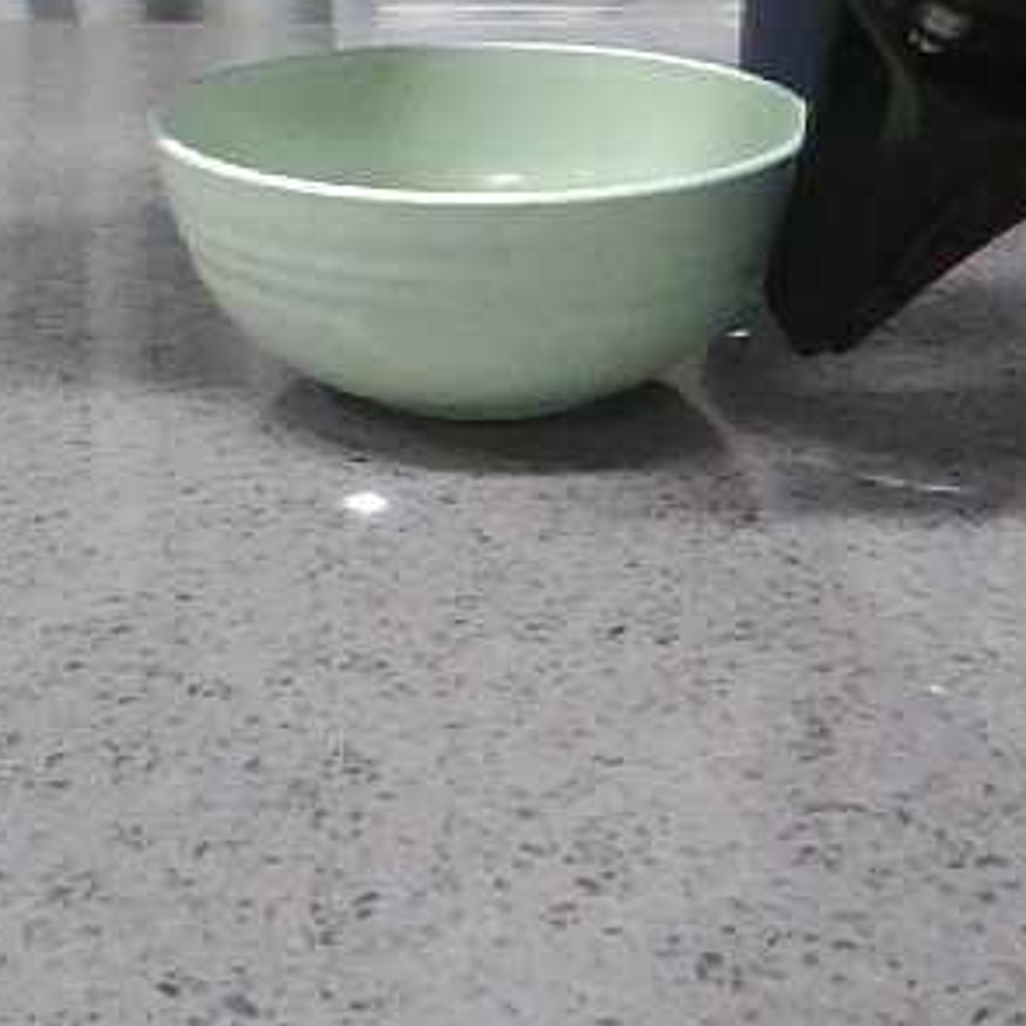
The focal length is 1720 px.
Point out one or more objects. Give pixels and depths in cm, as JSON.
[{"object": "green bowl", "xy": [456, 229], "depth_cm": 29.1}, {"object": "blue saucepan", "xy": [789, 33], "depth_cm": 51.7}]
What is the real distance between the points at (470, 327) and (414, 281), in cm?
1.3
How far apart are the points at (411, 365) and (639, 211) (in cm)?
5.0
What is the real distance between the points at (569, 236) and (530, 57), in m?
0.129
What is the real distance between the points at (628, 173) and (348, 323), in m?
0.120
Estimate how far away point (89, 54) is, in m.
0.757
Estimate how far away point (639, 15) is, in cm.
78.0
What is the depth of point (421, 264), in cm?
29.6
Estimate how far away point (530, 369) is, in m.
0.312
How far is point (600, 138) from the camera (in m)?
0.407
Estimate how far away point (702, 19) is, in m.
0.763
